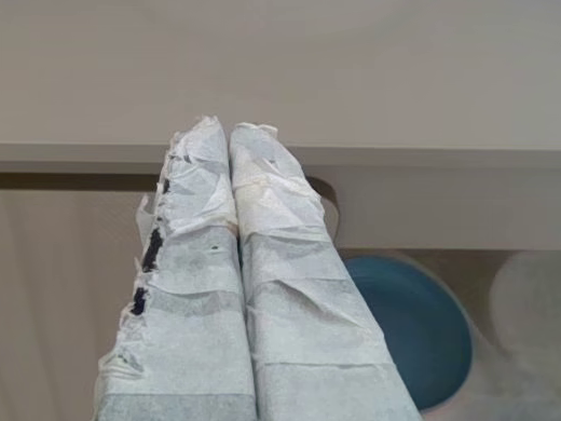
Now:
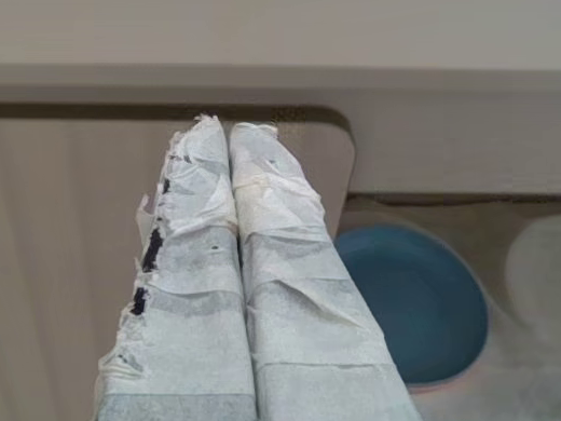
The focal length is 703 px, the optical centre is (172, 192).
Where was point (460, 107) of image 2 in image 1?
[436, 179]
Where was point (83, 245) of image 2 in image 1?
[90, 297]
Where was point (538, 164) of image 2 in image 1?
[509, 226]
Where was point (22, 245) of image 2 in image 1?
[33, 296]
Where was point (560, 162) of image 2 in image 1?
[529, 225]
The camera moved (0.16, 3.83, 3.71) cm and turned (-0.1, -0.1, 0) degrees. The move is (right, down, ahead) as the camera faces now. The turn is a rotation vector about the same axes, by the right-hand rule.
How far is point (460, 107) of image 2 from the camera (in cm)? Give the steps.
In image 1: (436, 179)
Lens distortion: small
With the camera's turn undone = (436, 179) rotated by (0.1, 0.1, 0) degrees = (437, 178)
Parallax in y = 178 - 107 = 71 px
Pixels from centre = 178 - 192 = -14 px
Depth = (focal length · move down - pixels from centre · move ahead) / parallax = (703 · 3.83 - (-14) · 3.71) / 71 = (2692.49 - (-51.94)) / 71 = 2744.43 / 71 = 38.7 cm
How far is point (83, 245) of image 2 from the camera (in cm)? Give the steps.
In image 1: (90, 297)
Lens distortion: small
With the camera's turn undone = (90, 297) rotated by (0.1, 0.1, 0) degrees = (91, 296)
Parallax in y = 296 - 245 = 51 px
Pixels from centre = 296 - 192 = 104 px
Depth = (focal length · move down - pixels from centre · move ahead) / parallax = (703 · 3.83 - 104 · 3.71) / 51 = (2692.49 - 385.84) / 51 = 2306.65 / 51 = 45.2 cm
